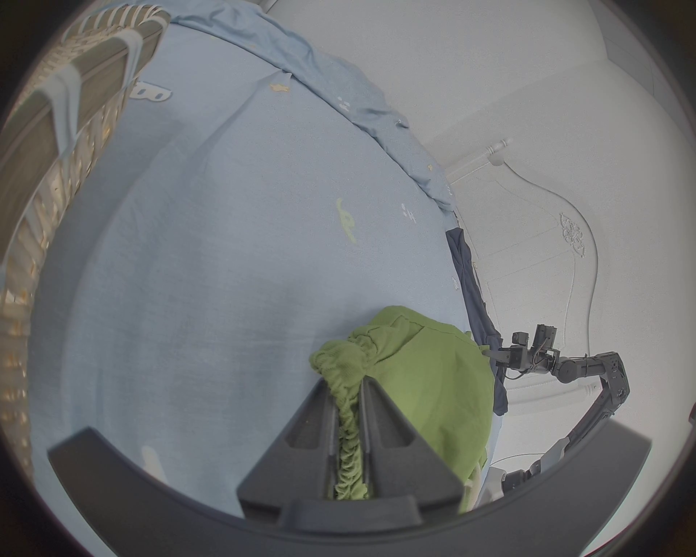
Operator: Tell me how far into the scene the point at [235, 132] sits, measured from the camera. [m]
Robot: 0.115 meters
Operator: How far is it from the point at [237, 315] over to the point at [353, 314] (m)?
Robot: 0.084 meters
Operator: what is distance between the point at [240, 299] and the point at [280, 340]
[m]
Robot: 0.030 meters
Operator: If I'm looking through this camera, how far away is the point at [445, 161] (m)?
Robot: 1.177 meters
